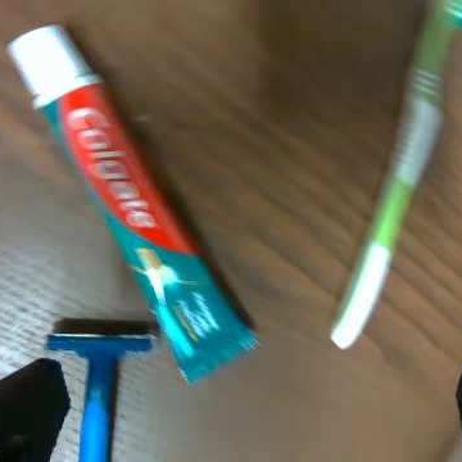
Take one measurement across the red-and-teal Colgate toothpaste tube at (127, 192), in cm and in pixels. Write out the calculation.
Physical size ≈ 14.5 cm
Edge pixels: (35, 29), (223, 362)
Size in pixels = √((223 − 35)² + (362 − 29)²) = 382 px
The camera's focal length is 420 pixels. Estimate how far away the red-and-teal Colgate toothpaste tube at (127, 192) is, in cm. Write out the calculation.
Depth = focal length × physical size ÷ size in pixels = 420 × 14.5 ÷ 382 = 15.9 cm
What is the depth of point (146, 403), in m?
0.186
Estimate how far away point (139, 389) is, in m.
0.184
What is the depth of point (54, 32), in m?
0.144
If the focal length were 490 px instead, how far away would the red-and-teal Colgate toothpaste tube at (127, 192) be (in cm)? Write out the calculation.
Depth = focal length × physical size ÷ size in pixels = 490 × 14.5 ÷ 382 = 18.6 cm
